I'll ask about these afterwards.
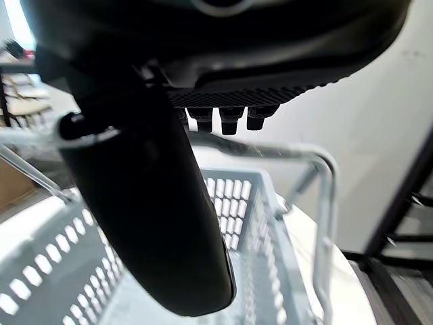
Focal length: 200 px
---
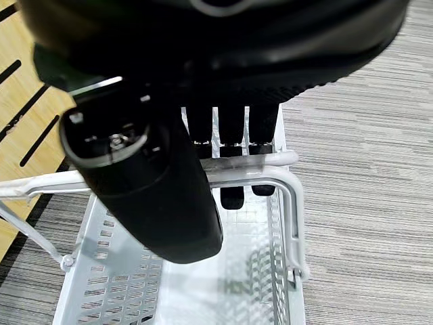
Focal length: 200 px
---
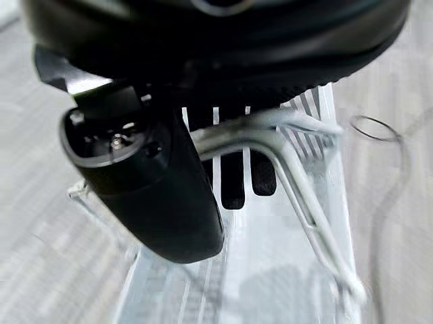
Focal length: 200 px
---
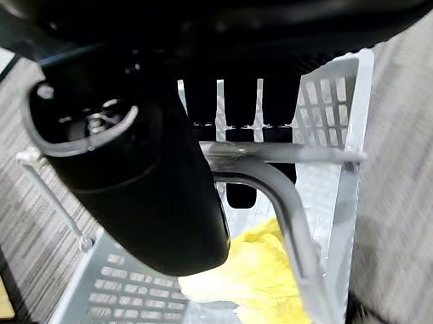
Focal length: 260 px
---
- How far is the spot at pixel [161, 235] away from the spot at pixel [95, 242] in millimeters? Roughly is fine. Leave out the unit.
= 238
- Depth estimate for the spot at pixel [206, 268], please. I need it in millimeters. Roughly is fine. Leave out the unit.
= 84
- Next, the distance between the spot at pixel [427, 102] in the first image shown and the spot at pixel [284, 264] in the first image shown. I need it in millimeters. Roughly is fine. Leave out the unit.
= 711
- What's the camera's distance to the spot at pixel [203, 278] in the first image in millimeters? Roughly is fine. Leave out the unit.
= 74
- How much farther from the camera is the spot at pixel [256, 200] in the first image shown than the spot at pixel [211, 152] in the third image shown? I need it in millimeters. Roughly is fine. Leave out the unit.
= 243
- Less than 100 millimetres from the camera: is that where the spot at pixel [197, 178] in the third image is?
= yes
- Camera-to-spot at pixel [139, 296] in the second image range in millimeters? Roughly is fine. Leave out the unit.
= 315
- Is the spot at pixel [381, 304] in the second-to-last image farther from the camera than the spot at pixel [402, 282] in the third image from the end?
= no
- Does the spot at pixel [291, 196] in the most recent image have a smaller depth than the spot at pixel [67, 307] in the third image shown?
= yes
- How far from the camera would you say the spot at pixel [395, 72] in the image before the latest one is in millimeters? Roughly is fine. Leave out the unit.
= 964
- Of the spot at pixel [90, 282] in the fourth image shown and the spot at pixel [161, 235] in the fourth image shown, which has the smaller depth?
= spot at pixel [161, 235] in the fourth image shown
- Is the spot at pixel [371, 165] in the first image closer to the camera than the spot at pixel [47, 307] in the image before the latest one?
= no
